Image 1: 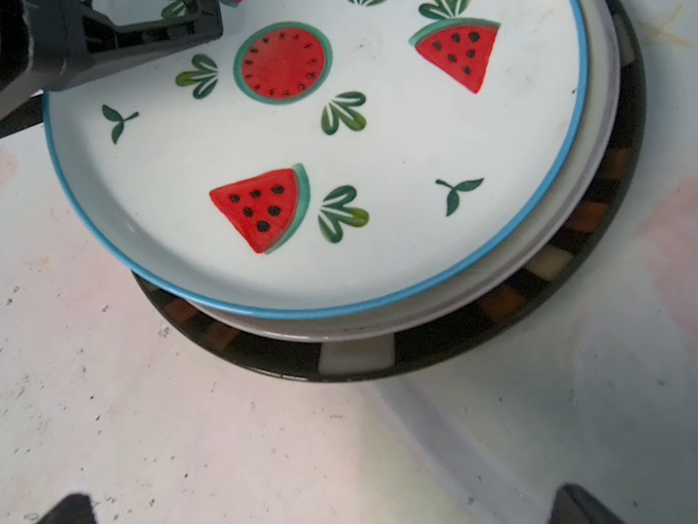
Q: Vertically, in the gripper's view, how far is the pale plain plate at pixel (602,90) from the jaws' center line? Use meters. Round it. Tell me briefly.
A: Target offset 0.06 m up.
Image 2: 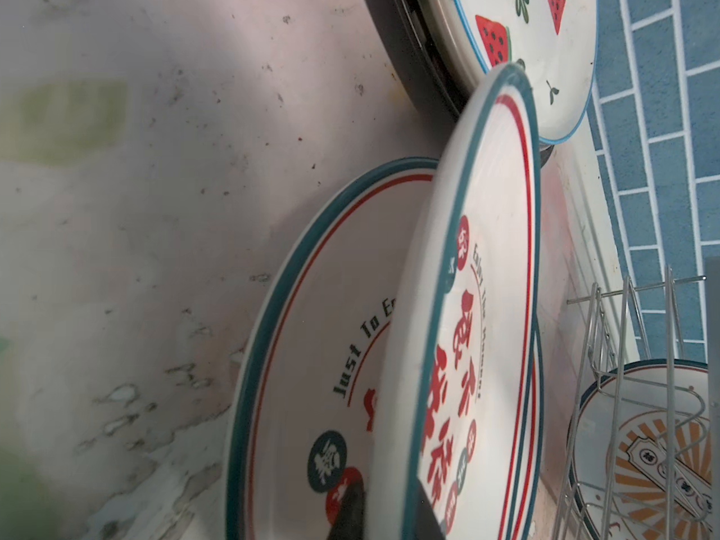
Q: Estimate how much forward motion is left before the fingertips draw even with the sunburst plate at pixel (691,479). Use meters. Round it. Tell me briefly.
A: Close to 0.12 m.
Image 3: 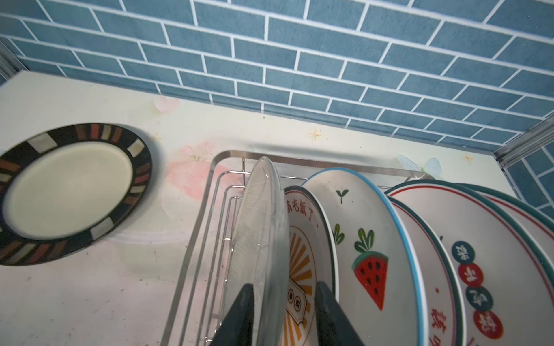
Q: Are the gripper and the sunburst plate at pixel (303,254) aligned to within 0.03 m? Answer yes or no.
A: No.
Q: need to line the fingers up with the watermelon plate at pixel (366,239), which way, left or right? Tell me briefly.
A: Right, that's it.
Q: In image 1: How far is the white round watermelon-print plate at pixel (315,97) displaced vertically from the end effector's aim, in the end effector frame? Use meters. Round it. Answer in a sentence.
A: Moving 0.05 m up aligns it.
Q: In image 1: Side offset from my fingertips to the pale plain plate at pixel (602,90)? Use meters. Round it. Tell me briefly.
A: About 0.10 m right, I think.
